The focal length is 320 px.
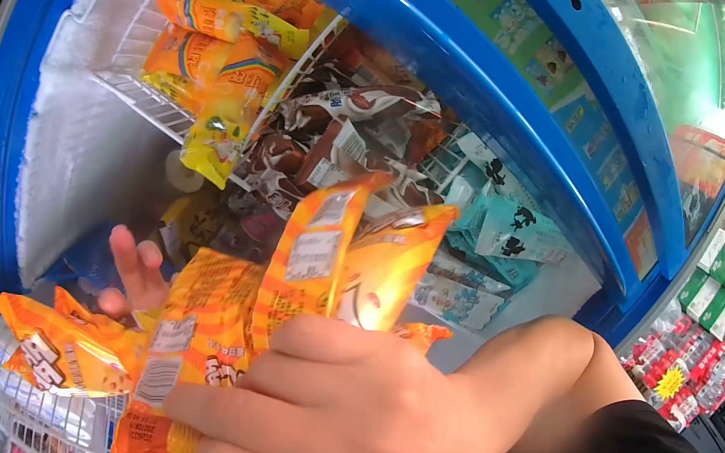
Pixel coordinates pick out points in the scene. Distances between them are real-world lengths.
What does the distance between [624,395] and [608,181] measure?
0.182 m

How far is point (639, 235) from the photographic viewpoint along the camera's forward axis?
0.231 m

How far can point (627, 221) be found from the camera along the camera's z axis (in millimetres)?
216

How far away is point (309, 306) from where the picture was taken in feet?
0.471

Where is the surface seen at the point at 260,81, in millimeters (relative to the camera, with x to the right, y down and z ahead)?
(-116, -158, 316)

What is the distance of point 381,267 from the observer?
151mm

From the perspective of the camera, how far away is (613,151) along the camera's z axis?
18.3cm

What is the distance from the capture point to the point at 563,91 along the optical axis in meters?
0.161

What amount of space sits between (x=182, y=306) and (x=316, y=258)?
0.095 m

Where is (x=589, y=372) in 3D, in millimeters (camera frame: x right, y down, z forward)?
(181, 122, 192)

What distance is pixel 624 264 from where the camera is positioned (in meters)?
0.247

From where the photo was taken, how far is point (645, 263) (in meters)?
0.256

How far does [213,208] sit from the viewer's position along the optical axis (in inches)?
27.11

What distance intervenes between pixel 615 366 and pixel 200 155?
1.472 feet

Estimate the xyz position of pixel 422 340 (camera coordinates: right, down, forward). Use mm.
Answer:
(31, 61, 161)
